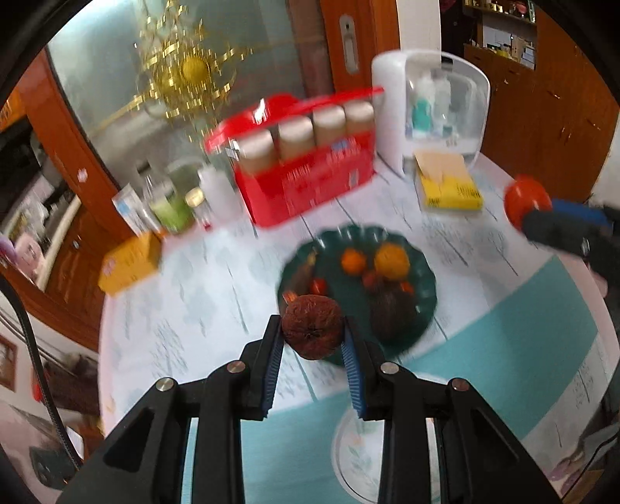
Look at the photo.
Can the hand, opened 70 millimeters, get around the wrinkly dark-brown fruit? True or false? True
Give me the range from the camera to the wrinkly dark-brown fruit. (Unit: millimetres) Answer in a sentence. The distance from the camera to the wrinkly dark-brown fruit comes out to 106 millimeters.
